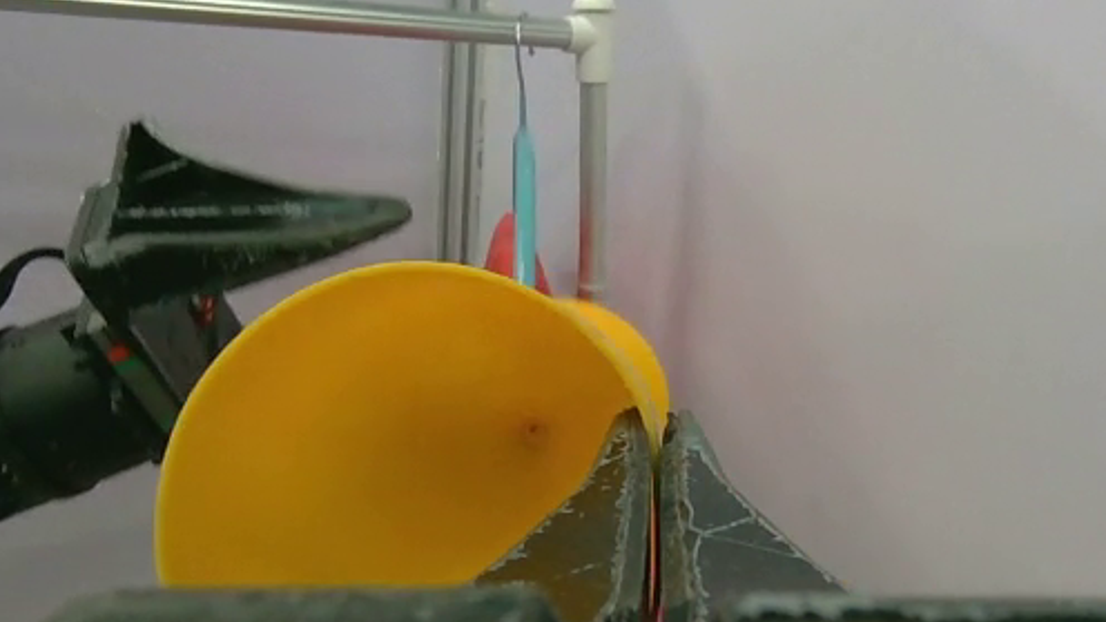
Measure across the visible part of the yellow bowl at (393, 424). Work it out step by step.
True size ≈ 7.7 cm
Opposite edges: (177, 426), (663, 420)
Size in pixels = √((663 − 177)² + (426 − 420)²) = 486 px
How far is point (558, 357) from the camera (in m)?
0.170
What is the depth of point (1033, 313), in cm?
55.2
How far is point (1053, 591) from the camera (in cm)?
57.1
